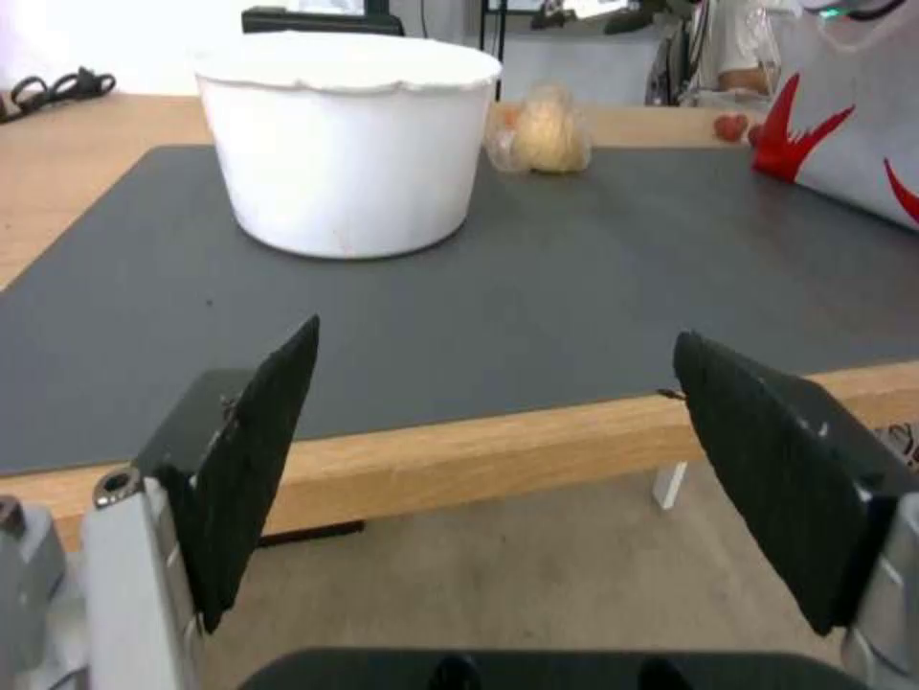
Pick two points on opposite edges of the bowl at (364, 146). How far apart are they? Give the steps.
True span ≈ 18.0 cm
Edge pixels: (215, 141), (480, 150)
Span in pixels = sqrt((480 - 215)^2 + (150 - 141)^2) = 265 px
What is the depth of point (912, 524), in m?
0.07
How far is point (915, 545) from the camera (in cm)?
6.9
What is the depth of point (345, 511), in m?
0.20
